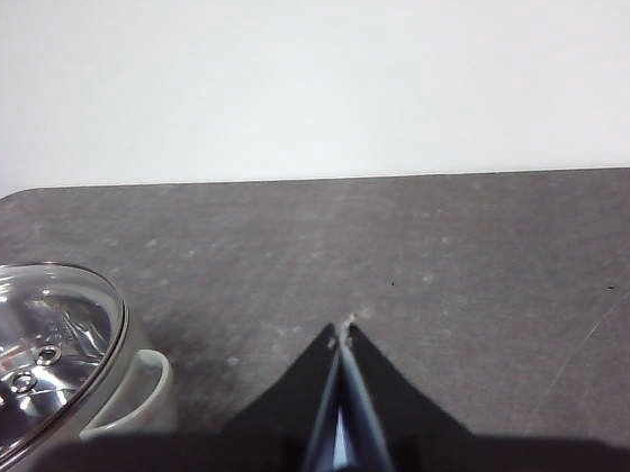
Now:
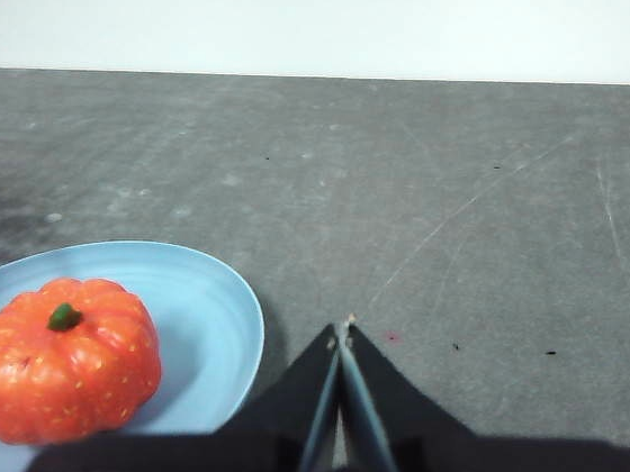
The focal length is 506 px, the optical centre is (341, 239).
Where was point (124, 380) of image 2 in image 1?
out of view
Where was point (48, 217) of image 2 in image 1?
[228, 361]
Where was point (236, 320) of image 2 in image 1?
out of view
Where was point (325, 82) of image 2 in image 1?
[429, 181]
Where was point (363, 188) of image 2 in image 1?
[485, 318]
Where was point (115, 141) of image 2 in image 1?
[261, 269]
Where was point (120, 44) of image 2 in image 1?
[248, 159]
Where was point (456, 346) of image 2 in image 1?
out of view
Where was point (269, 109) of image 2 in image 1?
[384, 221]
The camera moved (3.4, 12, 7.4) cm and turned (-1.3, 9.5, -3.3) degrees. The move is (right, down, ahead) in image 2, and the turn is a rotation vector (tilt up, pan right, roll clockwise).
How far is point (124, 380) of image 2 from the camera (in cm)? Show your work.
In image 1: out of view, so can't triangulate
Estimated depth ≈ 22.5 cm
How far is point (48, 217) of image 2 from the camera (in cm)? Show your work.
In image 1: (228, 361)
Lens distortion: small
Corrected for the turn = (228, 361) rotated by (1.3, -9.5, 3.3) degrees = (130, 346)
Shift in y = 346 − 217 = 129 px
Pixels from centre = 346 − 239 = 107 px
Depth = (focal length × move down − pixels from centre × move ahead) / shift = (506 × 12 − 107 × 7.4) / 129 = (6072 − 791.8) / 129 = 5280.2 / 129 = 40.9 cm
